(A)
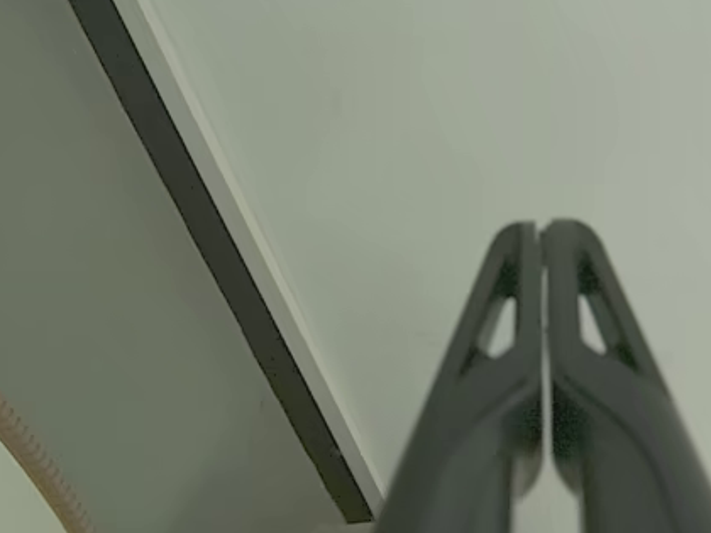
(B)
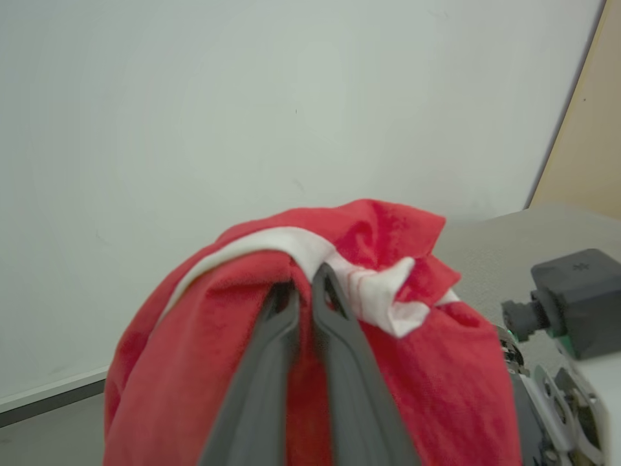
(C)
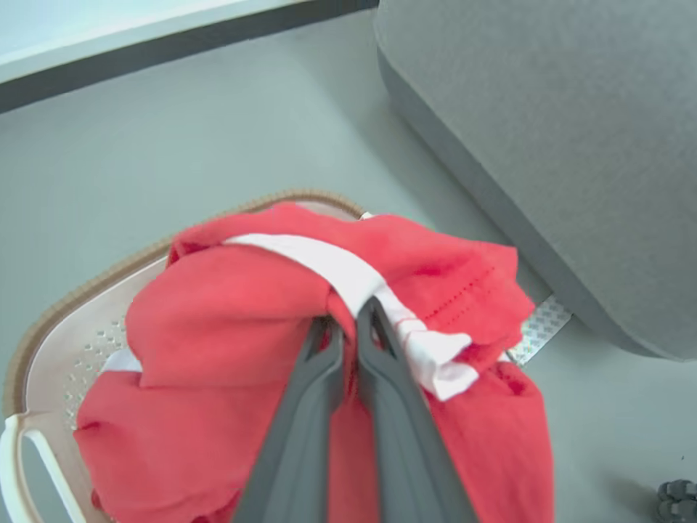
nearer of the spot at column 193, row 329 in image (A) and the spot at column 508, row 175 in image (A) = spot at column 508, row 175 in image (A)
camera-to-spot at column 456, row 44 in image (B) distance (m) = 0.88
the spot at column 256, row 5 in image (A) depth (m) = 0.70
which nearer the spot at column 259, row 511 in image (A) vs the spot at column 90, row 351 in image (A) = spot at column 90, row 351 in image (A)
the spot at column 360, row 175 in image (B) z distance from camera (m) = 0.86
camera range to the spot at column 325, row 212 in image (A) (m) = 0.81
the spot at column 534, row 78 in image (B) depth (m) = 1.15
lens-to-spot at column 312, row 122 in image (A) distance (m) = 0.76
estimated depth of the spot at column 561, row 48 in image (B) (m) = 1.17
